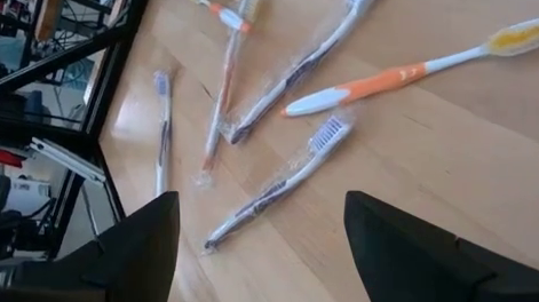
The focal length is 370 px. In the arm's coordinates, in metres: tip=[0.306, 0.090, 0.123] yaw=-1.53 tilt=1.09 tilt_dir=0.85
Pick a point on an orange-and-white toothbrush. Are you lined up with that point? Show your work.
Orange-and-white toothbrush: pixel (516, 39)
Spot straight below the gripper: (471, 229)
Gap right in the picture: about 0.039 m
Gap up in the picture: about 0.084 m
Picture right, in the arm's axes = (cos(yaw), sin(yaw)) = (cos(-1.53), sin(-1.53)) = (0.041, -0.999)
Picture up, in the arm's axes = (-sin(yaw), cos(yaw)) = (0.999, 0.041)
Move = gap right * picture right + gap up * picture up = 0.039 * (0.041, -0.999) + 0.084 * (0.999, 0.041) = (0.086, -0.036) m
Target = tip + move = (0.306, 0.090) + (0.086, -0.036) = (0.392, 0.054) m
Length of the move = sqrt(0.086^2 + (-0.036)^2) = 0.093 m
Lined up (within 0.02 m)? 0.093 >= 0.02, so no
